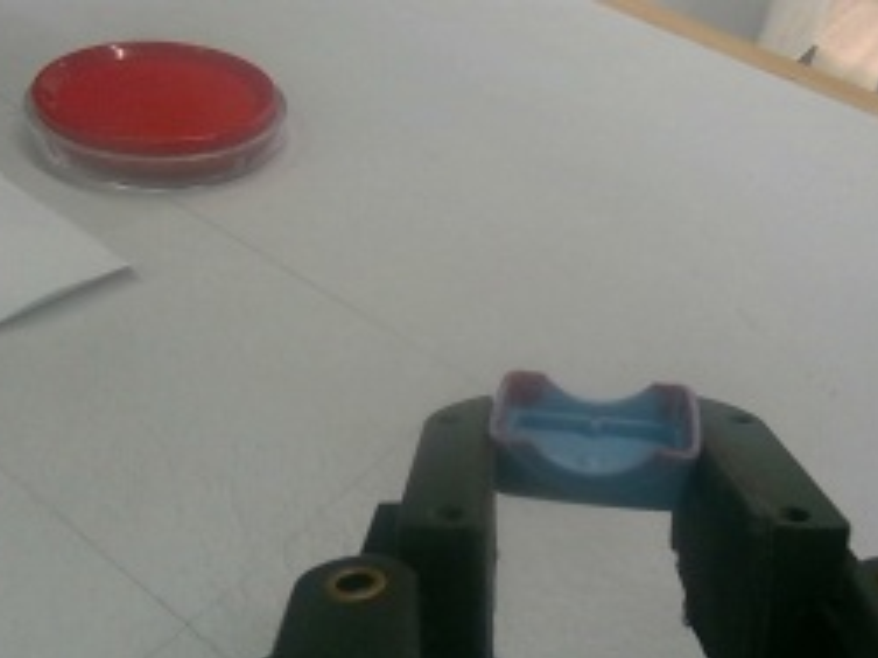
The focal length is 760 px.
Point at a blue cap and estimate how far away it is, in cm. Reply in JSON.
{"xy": [592, 442], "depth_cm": 8.4}
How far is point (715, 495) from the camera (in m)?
0.081
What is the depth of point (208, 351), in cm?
19.4
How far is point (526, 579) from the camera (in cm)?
16.3
